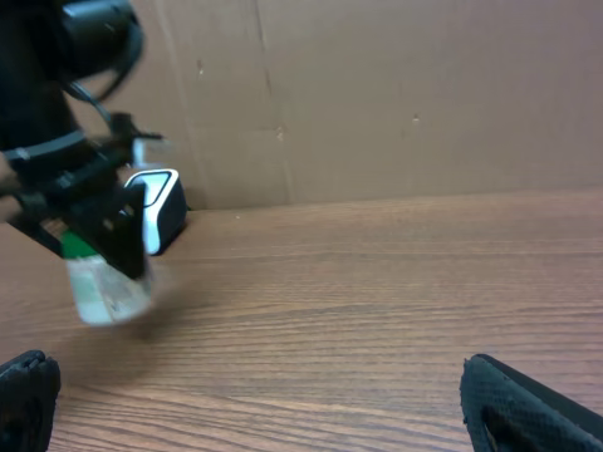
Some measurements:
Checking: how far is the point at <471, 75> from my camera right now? 53.6 centimeters
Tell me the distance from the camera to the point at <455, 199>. 59.6 centimeters
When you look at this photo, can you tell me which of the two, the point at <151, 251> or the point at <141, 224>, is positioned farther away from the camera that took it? the point at <151, 251>
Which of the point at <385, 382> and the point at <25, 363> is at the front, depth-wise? the point at <25, 363>
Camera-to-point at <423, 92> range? 55.5 centimeters
